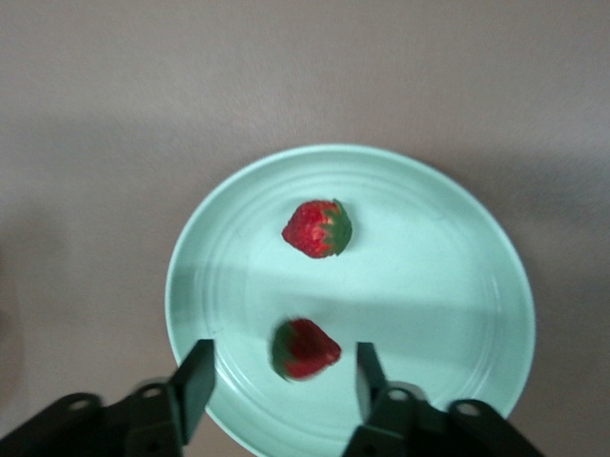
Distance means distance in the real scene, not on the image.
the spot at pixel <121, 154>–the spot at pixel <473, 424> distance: 231 millimeters
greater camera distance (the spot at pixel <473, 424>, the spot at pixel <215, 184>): the spot at pixel <215, 184>
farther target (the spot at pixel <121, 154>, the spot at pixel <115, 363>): the spot at pixel <115, 363>
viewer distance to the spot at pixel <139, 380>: 267 millimeters
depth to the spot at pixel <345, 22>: 189 millimeters
